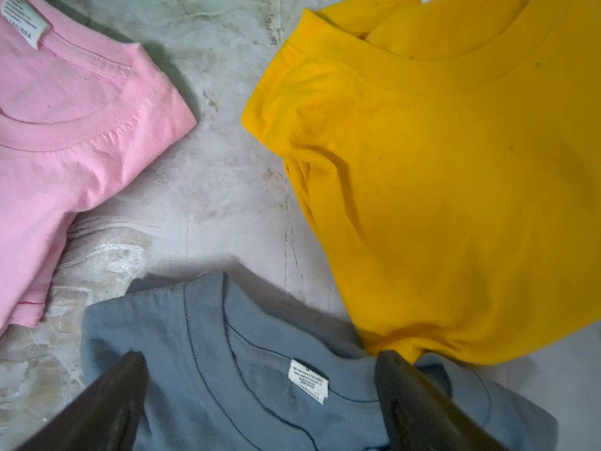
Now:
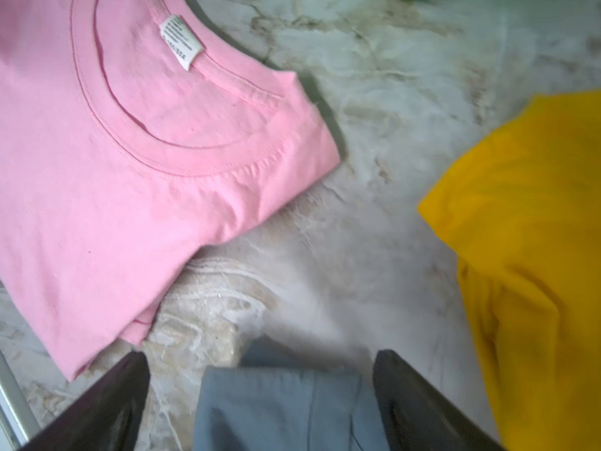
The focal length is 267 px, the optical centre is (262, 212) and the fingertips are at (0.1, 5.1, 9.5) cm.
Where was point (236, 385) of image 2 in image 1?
[112, 313]
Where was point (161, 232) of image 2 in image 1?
[29, 208]
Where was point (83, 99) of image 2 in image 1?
out of view
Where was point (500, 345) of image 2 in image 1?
[312, 210]
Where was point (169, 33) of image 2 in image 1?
[10, 13]
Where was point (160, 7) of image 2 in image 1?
out of view
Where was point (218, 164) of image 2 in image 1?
[77, 136]
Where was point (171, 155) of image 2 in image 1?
[29, 134]
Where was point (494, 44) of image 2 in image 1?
out of view
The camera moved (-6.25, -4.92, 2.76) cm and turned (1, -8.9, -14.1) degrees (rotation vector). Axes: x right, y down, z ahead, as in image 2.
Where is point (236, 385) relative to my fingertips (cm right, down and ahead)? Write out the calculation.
In image 1: (112, 313)
Lens distortion: small
Corrected for the turn = (112, 313) rotated by (-1, 8.9, 14.1) degrees = (143, 278)
Disparity in y = 278 - 385 = -107 px
Pixels from centre = 278 - 212 = 66 px
Depth = (focal length * move down - pixels from centre * move ahead) / disparity = (267 * (-4.92) - 66 * 2.76) / (-107) = (-1313.64 - 182.16) / (-107) = -1495.8 / (-107) = 14.0 cm
Right of the camera ≈ -1.3 cm
Down from the camera ≈ 8.5 cm
From the fingertips = (right, down, depth) - fingertips = (-1.3, 8.5, 14.0) - (0.1, 5.1, 9.5) = (-1.4, 3.4, 4.5) cm
If I closed now, would that point be between the fingertips? no
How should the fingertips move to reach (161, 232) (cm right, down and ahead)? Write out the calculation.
In image 1: (29, 208)
Lens distortion: small
Corrected for the turn = (29, 208) rotated by (-1, 8.9, 14.1) degrees = (100, 167)
Disparity in y = 167 - 232 = -65 px
Pixels from centre = 167 - 212 = -45 px
Depth = (focal length * move down - pixels from centre * move ahead) / disparity = (267 * (-4.92) - (-45) * 2.76) / (-65) = (-1313.64 - (-124.2)) / (-65) = -1189.44 / (-65) = 18.3 cm
Right of the camera ≈ -6.9 cm
Down from the camera ≈ 1.2 cm
From the fingertips = (right, down, depth) - fingertips = (-6.9, 1.2, 18.3) - (0.1, 5.1, 9.5) = (-7.0, -3.9, 8.8) cm
If I closed now, would that point be between the fingertips? no
